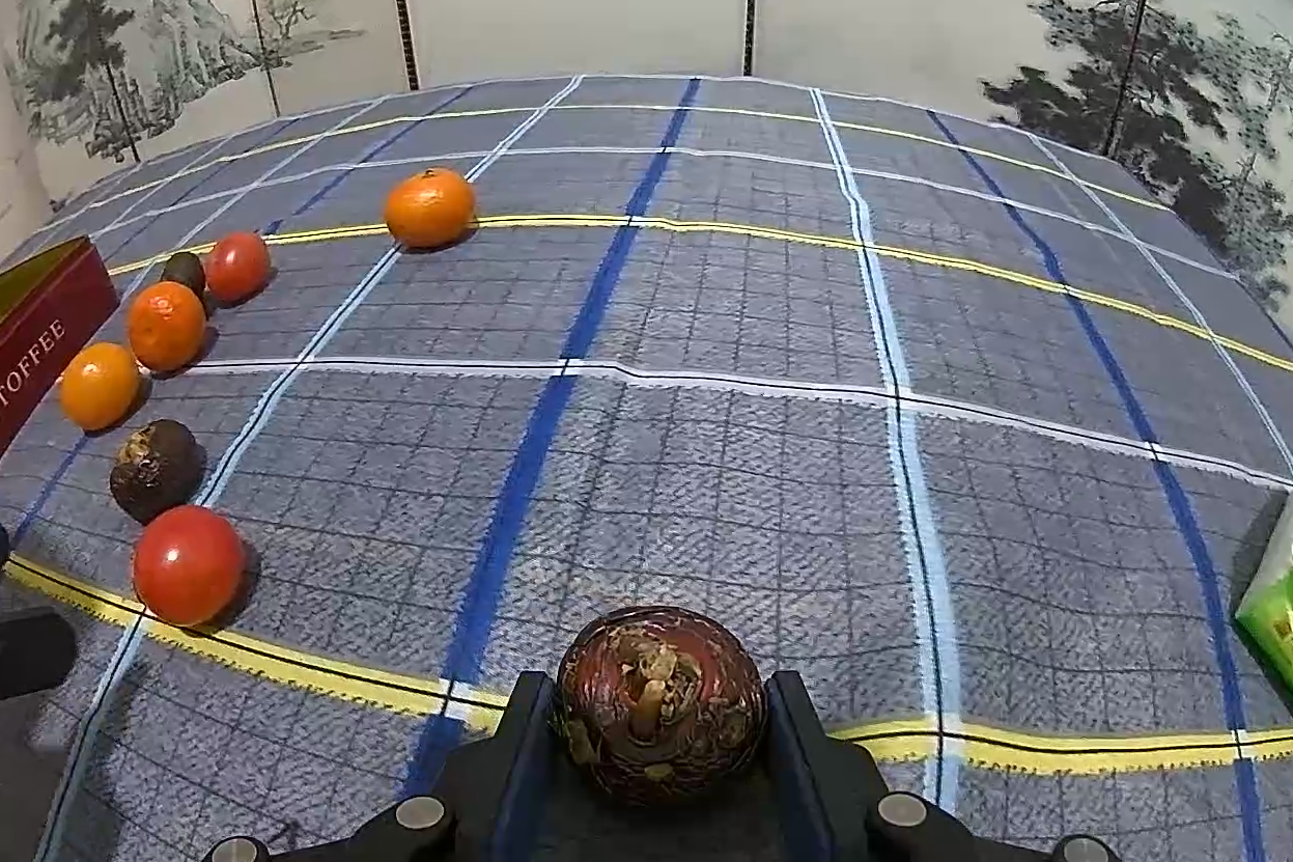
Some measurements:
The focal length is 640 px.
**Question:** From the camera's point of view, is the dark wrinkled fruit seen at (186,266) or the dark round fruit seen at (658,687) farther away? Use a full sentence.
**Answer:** Between the dark round fruit seen at (658,687) and the dark wrinkled fruit seen at (186,266), the object deeper in the scene is the dark wrinkled fruit.

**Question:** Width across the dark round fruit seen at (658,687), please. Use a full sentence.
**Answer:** The dark round fruit seen at (658,687) measures 36mm across.

